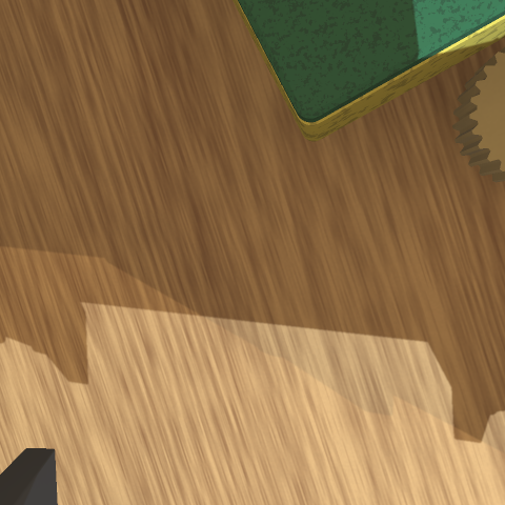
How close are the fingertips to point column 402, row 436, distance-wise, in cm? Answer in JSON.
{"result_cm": 4.4}
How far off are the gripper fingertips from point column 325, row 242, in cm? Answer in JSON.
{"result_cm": 5.9}
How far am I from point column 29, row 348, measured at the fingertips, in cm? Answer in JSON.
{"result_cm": 8.8}
